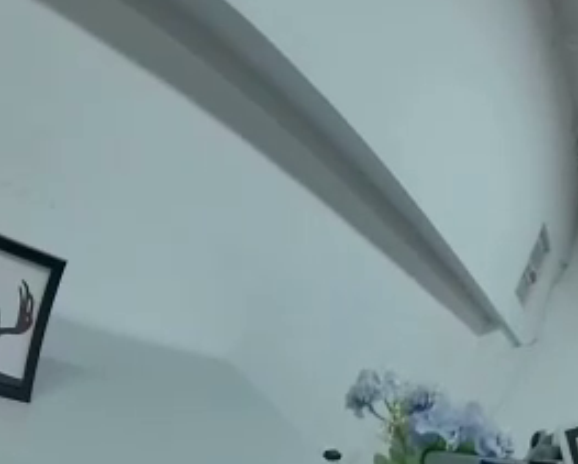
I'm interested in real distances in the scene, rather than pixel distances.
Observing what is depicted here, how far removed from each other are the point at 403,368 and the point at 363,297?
554mm

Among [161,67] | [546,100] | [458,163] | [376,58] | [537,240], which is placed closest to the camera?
[161,67]

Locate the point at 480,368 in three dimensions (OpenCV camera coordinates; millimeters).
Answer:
(1354, 924, 1956)

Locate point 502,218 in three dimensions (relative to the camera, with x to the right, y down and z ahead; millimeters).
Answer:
(1018, -120, 1445)

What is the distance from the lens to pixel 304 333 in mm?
1090

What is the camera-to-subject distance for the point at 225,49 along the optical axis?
816 mm

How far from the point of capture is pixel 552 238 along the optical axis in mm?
1997

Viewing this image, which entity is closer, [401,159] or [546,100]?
[401,159]

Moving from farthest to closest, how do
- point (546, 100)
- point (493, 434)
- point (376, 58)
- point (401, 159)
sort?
1. point (546, 100)
2. point (401, 159)
3. point (376, 58)
4. point (493, 434)

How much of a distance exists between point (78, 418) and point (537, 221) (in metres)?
2.284

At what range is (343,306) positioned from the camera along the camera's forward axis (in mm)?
1170

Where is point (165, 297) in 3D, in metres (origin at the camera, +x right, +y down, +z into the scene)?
(-0.310, 0.151, 0.831)

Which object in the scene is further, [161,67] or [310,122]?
[310,122]

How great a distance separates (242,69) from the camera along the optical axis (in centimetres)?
84.9

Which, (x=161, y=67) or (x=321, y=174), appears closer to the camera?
(x=161, y=67)

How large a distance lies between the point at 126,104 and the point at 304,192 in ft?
1.672

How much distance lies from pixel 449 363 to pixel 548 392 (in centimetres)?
107.7

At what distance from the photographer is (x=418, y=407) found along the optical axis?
10.00 inches

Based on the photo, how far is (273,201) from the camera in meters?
0.965

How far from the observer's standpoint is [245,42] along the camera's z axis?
30.15 inches

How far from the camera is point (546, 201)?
177.4 cm

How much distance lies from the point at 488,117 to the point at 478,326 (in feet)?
4.273

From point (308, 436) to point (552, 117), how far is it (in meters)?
2.172
